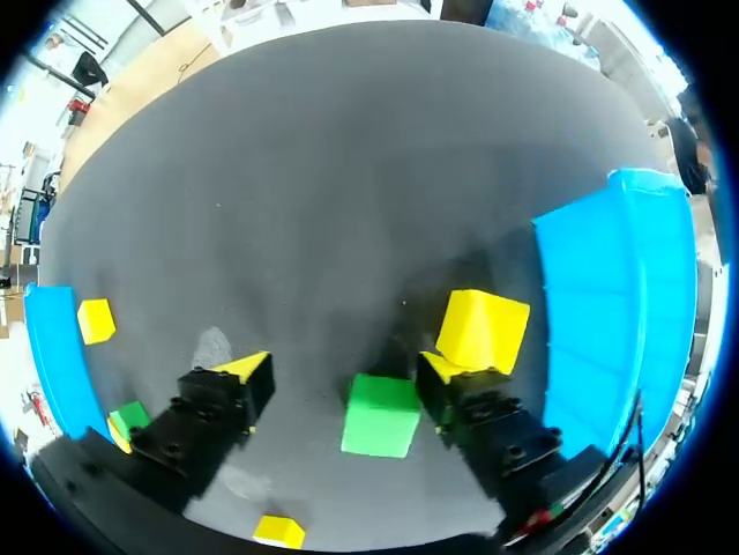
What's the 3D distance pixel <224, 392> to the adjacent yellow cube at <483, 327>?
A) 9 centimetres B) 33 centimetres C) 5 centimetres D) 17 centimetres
A
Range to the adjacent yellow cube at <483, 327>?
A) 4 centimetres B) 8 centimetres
B
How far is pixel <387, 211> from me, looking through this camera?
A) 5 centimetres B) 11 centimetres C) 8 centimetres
B
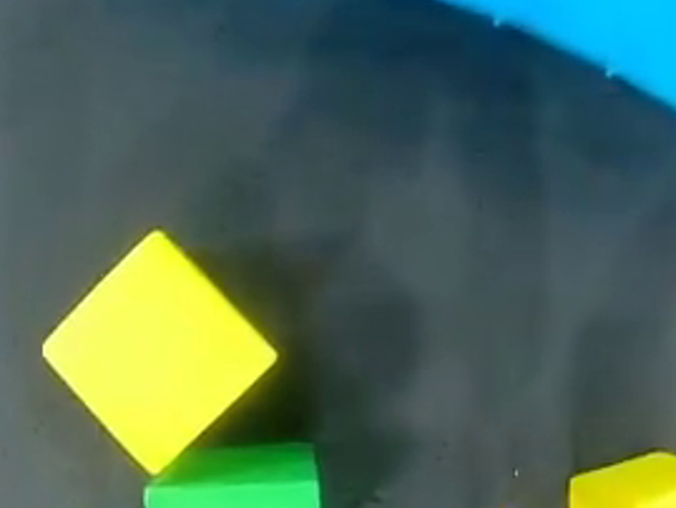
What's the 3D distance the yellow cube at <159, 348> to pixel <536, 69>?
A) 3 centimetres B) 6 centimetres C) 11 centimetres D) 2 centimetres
C
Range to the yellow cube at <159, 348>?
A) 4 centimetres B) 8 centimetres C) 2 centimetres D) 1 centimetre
B
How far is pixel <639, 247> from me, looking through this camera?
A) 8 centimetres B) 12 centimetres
B
